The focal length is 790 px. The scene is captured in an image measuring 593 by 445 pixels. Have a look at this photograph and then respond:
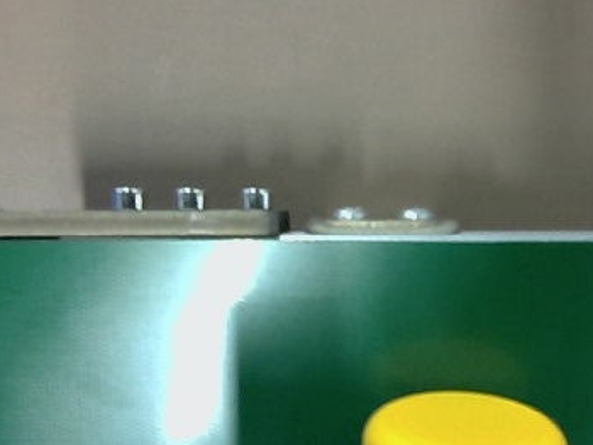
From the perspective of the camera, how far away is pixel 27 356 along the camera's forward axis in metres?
0.179

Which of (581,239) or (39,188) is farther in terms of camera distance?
(39,188)

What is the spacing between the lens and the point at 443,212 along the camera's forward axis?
235mm

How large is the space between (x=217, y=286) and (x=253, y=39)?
0.095 m

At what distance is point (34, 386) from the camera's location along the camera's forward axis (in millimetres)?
179

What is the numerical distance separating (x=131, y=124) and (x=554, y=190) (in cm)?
13.0

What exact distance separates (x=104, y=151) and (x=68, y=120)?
14mm

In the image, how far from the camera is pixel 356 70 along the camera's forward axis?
23.6 centimetres

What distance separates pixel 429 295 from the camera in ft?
0.555

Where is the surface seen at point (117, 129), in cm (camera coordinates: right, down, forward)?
(-5.4, -2.8, 24.5)

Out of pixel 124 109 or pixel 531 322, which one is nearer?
pixel 531 322

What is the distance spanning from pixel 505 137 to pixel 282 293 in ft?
0.322

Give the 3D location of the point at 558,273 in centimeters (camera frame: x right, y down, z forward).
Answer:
(5.7, 1.1, 16.6)

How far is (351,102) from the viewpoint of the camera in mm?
237

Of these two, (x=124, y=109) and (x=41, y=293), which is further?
(x=124, y=109)

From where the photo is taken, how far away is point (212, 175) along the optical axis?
24.2 centimetres

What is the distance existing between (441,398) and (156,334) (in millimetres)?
64

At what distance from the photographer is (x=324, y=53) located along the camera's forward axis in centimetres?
23.7

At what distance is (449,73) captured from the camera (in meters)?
0.234

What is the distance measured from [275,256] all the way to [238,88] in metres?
0.084

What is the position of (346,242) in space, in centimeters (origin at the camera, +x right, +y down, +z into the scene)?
(1.1, 0.4, 17.0)
